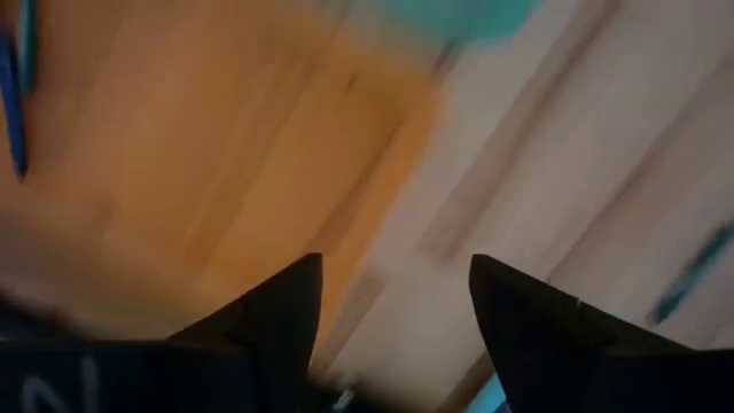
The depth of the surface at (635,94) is 0.223 m.
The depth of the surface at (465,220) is 0.245 m.
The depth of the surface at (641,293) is 0.259 m.
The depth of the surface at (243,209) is 0.242 m.
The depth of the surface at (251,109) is 0.224 m.
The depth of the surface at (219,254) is 0.250 m.
